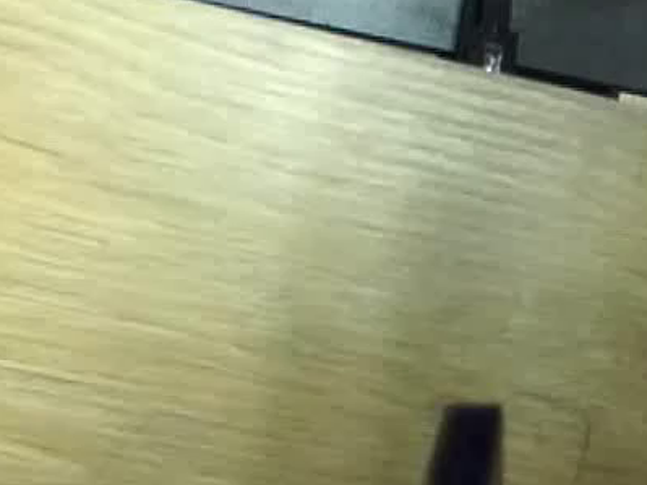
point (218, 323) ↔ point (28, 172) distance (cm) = 5
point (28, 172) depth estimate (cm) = 28
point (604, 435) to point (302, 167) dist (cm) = 9
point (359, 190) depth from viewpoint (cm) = 28
